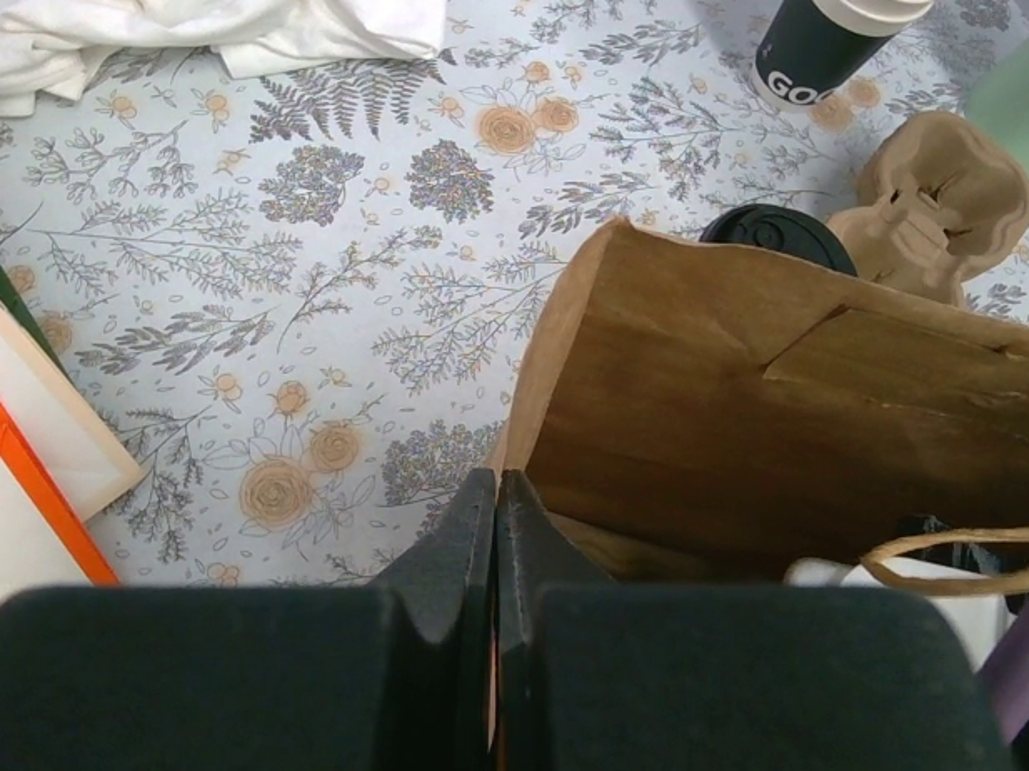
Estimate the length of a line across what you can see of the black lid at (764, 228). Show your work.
Real size ~ 6.7 cm
Opposite edges: (718, 218), (843, 247)
Size in pixels = sqrt((843 - 718)**2 + (247 - 218)**2) = 128 px
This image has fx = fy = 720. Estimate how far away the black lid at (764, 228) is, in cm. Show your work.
Depth = focal length * real size / size in pixels = 720 * 6.7 / 128 = 37.7 cm
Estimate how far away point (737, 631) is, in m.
0.032
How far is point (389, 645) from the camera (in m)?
0.037
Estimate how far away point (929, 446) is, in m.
0.208
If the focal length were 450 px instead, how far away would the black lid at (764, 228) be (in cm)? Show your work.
Depth = focal length * real size / size in pixels = 450 * 6.7 / 128 = 23.6 cm
